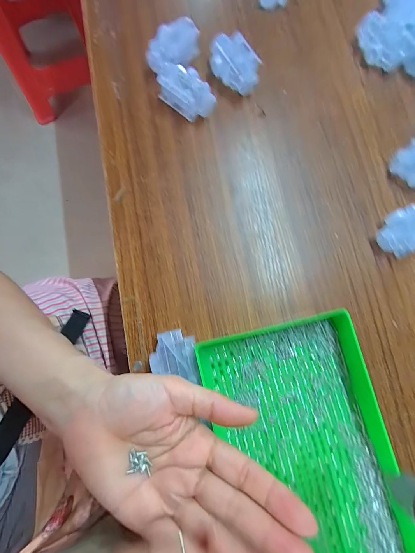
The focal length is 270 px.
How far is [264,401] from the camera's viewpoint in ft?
0.852

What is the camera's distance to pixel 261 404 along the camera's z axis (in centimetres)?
25.9

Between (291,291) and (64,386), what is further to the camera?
(291,291)

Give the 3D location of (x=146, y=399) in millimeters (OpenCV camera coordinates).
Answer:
(-41, 82, 177)

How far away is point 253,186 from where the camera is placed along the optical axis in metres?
0.311

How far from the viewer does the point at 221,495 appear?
0.537 feet

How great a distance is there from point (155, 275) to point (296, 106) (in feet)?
0.865

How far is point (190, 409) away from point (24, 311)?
170 millimetres

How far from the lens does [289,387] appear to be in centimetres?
26.4

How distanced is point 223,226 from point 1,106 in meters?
1.188

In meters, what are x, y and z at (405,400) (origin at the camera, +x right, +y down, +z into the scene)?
(0.203, 0.128, 0.280)

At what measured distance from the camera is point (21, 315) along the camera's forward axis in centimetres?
22.8

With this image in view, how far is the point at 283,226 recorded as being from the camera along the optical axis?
12.12 inches

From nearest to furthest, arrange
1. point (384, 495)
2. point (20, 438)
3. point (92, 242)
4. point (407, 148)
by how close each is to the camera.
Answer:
point (384, 495), point (20, 438), point (407, 148), point (92, 242)

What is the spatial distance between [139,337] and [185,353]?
0.187ft

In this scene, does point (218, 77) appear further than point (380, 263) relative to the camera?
Yes

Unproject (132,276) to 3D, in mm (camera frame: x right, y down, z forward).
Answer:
(-81, 0, 288)

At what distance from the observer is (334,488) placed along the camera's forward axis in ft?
0.820

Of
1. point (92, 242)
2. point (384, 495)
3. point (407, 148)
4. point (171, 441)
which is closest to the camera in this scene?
point (171, 441)

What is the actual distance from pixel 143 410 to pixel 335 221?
0.276 meters

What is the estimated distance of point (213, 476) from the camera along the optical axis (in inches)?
6.80

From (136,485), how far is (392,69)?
512 mm

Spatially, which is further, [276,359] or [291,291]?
[291,291]
